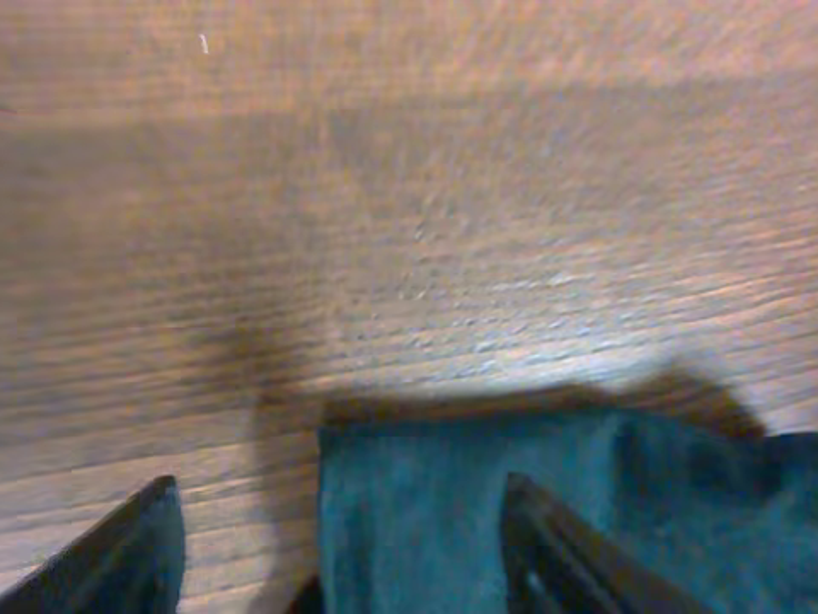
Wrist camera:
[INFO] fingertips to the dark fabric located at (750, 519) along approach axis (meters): 0.020
